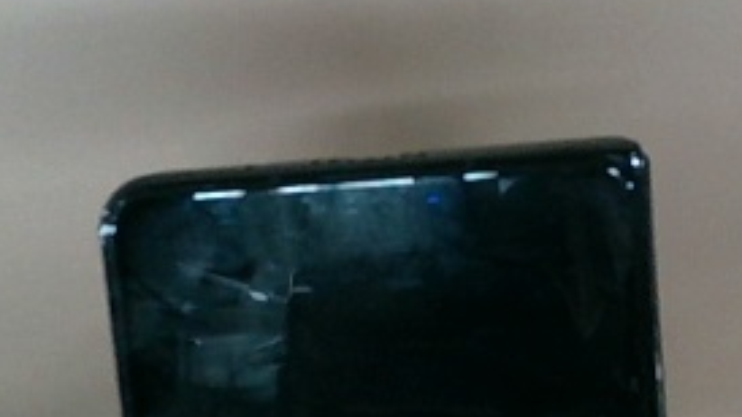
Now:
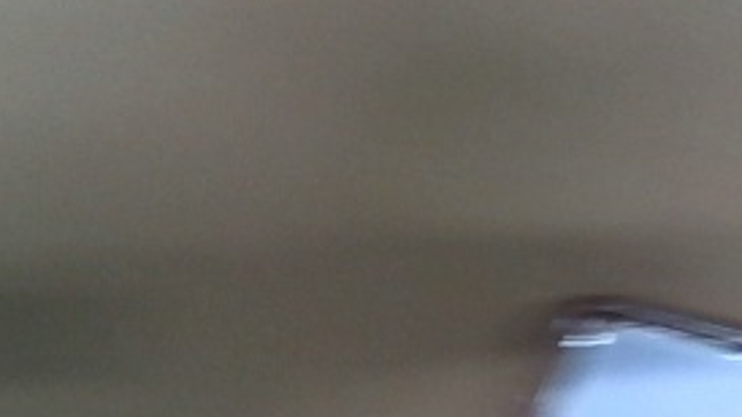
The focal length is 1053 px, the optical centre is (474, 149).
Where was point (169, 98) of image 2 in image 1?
[712, 68]
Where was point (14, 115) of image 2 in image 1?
[595, 100]
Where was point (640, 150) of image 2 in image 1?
out of view
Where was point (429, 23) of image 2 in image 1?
out of view
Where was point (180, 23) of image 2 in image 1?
[718, 1]
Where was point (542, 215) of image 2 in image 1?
out of view
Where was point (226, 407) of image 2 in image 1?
out of view
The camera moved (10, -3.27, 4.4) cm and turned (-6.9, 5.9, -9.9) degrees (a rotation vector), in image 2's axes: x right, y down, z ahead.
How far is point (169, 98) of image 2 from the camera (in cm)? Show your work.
In image 1: (712, 68)
Lens distortion: small
Corrected for the turn = (712, 68) rotated by (6.9, -5.9, 9.9) degrees = (624, -25)
Shift in x = 624 - 169 = 455 px
Pixels from centre = 624 - 474 = 150 px
Depth = (focal length × move right - pixels from centre × move ahead) / shift = (1053 × 10 - 150 × 4.4) / 455 = (10530 - 660) / 455 = 9870 / 455 = 21.7 cm
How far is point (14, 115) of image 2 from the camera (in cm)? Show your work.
In image 1: (595, 100)
Lens distortion: small
Corrected for the turn = (595, 100) rotated by (6.9, -5.9, 9.9) degrees = (505, -15)
Shift in x = 505 - 14 = 491 px
Pixels from centre = 505 - 474 = 31 px
Depth = (focal length × move right - pixels from centre × move ahead) / shift = (1053 × 10 - 31 × 4.4) / 491 = (10530 - 136.4) / 491 = 10393.6 / 491 = 21.2 cm
